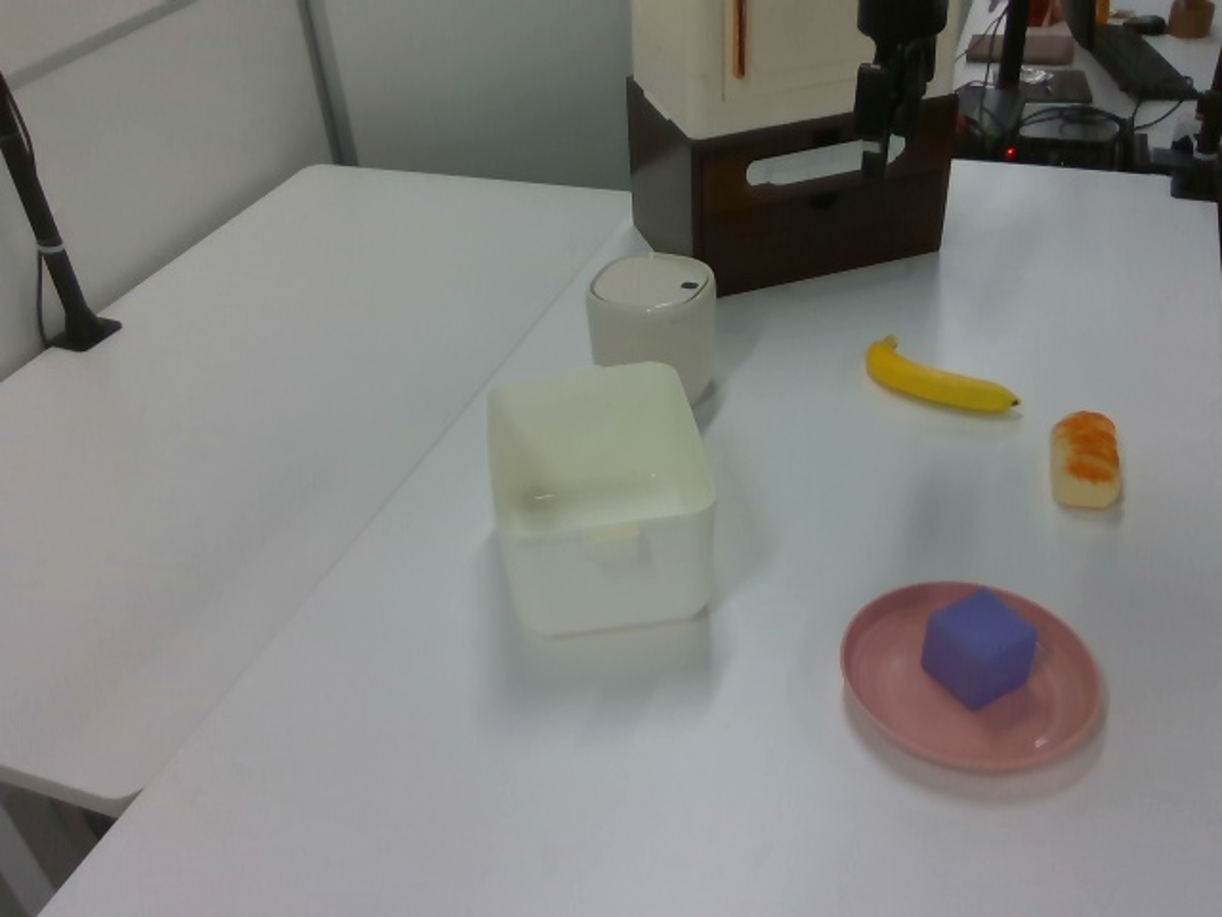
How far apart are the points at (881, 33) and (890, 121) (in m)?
0.074
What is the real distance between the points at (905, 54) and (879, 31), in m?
0.038
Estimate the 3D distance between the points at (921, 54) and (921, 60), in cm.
0.5
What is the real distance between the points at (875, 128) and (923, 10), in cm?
10.0
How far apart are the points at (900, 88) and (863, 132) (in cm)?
5.1
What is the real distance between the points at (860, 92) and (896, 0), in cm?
7.6
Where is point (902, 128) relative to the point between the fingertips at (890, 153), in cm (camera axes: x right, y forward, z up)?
1.7, 2.7, 3.1
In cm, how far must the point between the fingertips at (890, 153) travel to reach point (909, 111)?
4.9
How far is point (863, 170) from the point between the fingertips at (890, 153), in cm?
5.5
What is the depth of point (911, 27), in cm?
96.9
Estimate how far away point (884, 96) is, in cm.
97.7
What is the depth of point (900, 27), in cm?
96.9
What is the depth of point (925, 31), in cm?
97.3
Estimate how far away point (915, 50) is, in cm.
102.2
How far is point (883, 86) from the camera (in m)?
0.972
